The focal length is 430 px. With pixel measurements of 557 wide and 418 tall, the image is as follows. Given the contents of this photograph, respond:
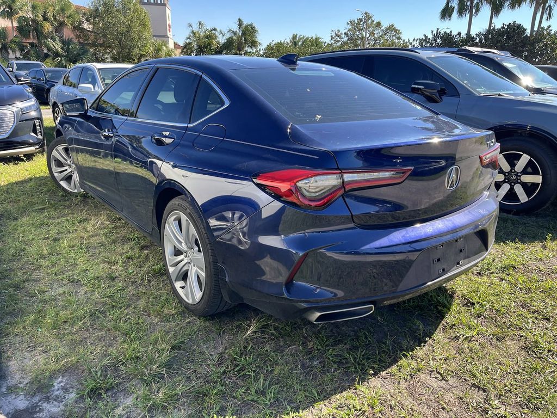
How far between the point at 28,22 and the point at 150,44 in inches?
396

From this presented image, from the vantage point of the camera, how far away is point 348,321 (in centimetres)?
266

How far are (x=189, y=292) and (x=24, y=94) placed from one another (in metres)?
5.92

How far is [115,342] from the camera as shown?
2455 mm

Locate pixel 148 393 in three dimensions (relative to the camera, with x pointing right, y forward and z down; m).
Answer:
(-0.63, 2.07, 0.89)

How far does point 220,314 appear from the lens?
8.79 ft

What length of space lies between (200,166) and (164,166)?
16.0 inches

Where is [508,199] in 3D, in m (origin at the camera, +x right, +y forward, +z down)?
(2.40, 4.45, -0.10)

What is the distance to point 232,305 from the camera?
2.54m

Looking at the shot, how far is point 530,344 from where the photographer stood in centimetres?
242

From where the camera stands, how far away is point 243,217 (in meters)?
2.08

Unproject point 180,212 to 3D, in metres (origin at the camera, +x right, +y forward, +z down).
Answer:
(-0.59, 2.58, 0.02)

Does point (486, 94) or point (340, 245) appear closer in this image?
point (340, 245)

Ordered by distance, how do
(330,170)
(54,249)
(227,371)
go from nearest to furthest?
(330,170) < (227,371) < (54,249)

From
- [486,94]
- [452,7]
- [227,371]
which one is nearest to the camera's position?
[227,371]

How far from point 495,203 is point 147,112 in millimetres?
2461

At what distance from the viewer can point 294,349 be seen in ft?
7.92

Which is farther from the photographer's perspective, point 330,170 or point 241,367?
point 241,367

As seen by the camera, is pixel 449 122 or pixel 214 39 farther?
pixel 214 39

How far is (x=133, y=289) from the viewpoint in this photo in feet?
9.96

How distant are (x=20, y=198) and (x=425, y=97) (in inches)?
188

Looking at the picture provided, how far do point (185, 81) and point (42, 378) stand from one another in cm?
199

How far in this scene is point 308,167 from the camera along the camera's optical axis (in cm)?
189
